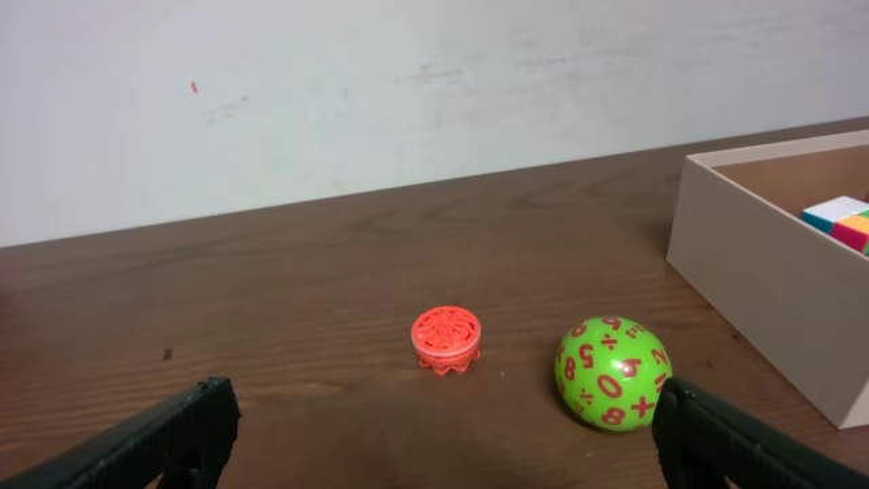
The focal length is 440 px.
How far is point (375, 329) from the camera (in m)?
0.368
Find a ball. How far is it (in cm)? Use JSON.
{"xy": [614, 368], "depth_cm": 23.4}
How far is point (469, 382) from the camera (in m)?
0.311
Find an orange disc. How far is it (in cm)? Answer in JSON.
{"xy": [444, 332], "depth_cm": 32.1}
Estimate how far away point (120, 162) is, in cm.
54.5
